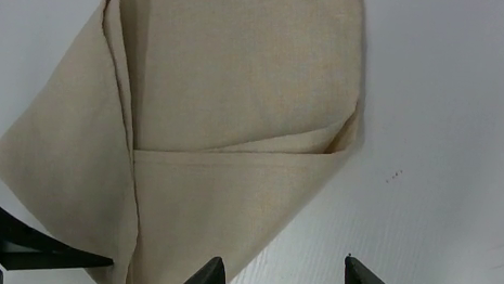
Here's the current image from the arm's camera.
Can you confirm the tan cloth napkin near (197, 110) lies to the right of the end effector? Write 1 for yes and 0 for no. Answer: 0
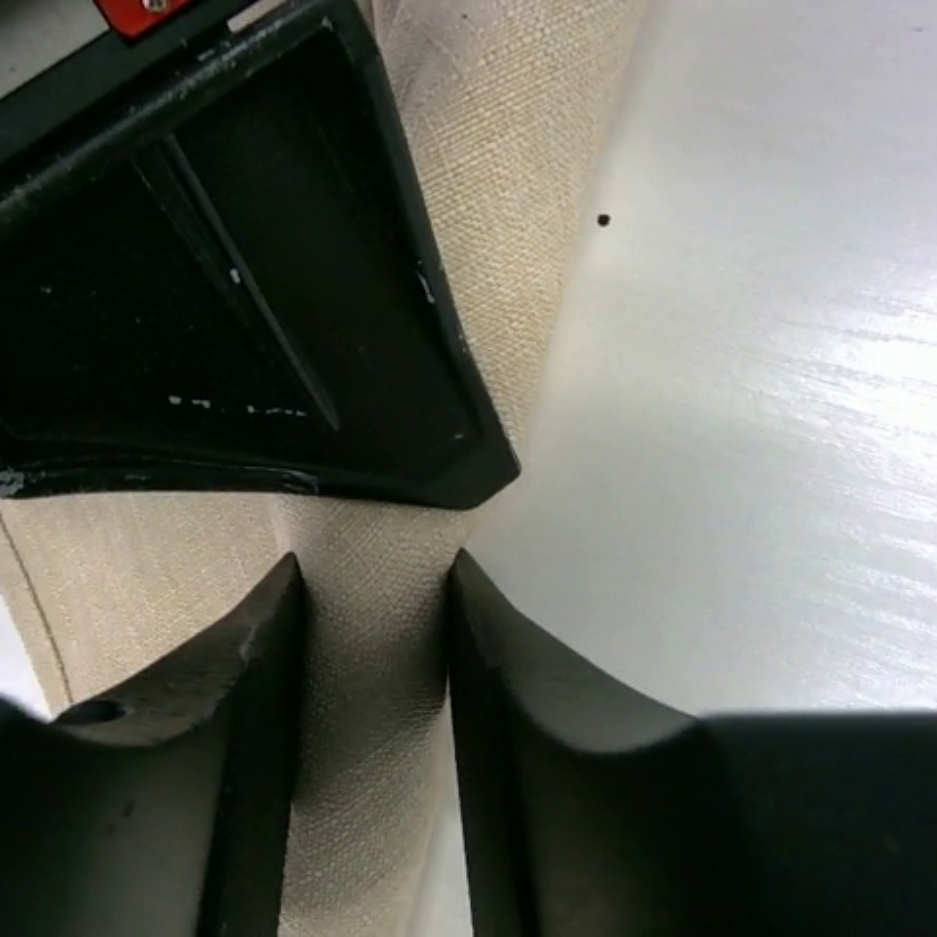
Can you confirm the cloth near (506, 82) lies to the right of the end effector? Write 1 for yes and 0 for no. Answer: 1
